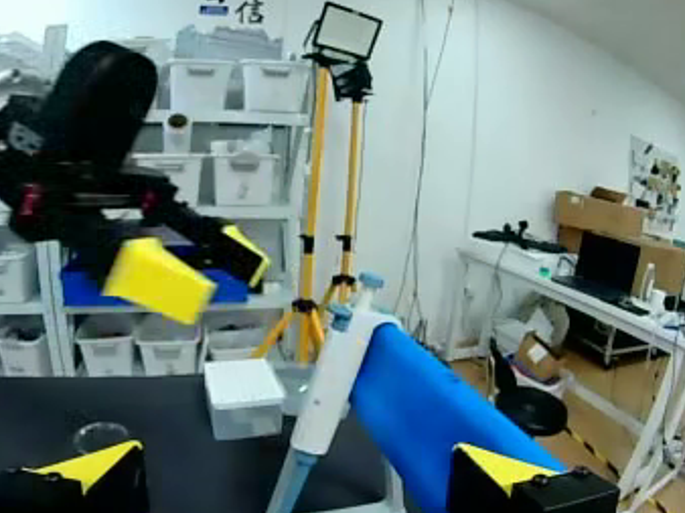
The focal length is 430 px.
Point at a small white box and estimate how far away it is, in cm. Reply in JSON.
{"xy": [244, 392], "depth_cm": 59.7}
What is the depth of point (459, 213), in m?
2.70
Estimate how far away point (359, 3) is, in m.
2.12
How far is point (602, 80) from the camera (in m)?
2.69
